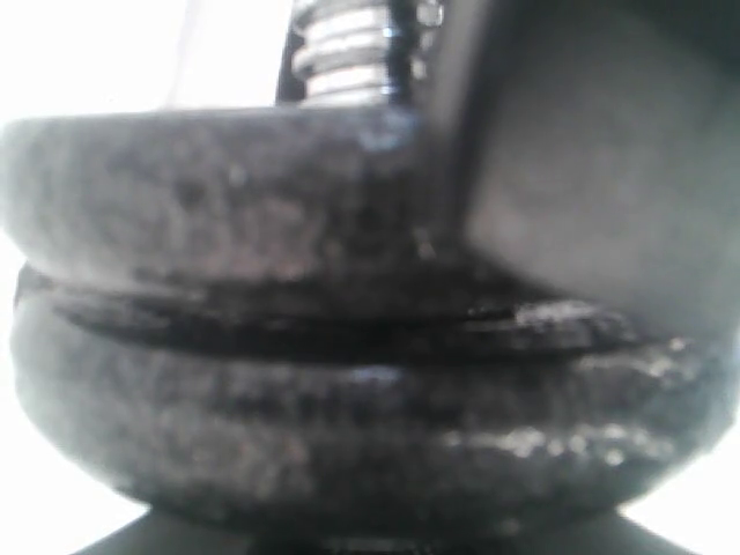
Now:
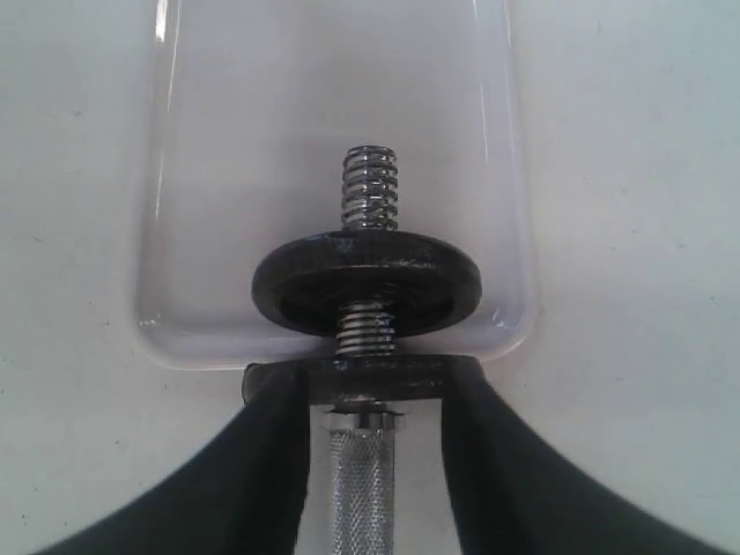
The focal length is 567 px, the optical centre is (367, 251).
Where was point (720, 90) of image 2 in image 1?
out of view
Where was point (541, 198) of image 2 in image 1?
out of view
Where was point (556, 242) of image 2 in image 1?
out of view
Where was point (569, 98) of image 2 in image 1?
out of view
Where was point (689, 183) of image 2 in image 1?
out of view
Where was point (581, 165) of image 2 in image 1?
out of view
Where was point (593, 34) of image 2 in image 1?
out of view
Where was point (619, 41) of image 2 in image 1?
out of view
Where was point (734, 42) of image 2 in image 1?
out of view
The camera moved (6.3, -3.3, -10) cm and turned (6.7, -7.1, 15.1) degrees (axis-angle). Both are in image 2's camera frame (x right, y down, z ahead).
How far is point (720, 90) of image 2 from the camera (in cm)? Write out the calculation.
In image 1: out of view, so can't triangulate
Estimated depth ~ 29.1 cm
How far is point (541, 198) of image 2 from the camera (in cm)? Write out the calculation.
In image 1: out of view, so can't triangulate
Estimated depth ~ 26.9 cm
